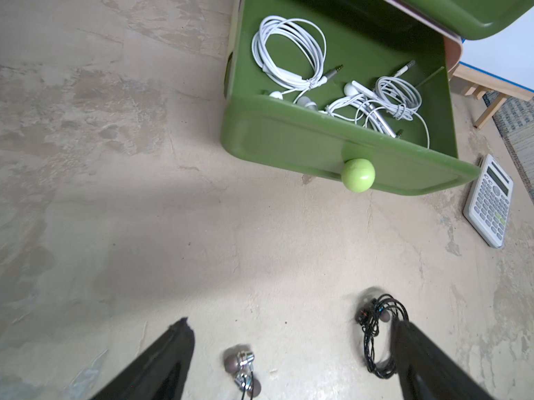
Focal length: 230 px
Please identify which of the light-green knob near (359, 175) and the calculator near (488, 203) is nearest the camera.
Closer: the light-green knob
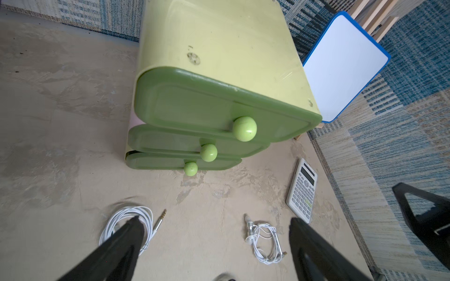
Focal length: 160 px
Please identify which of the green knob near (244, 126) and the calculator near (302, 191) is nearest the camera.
Closer: the green knob
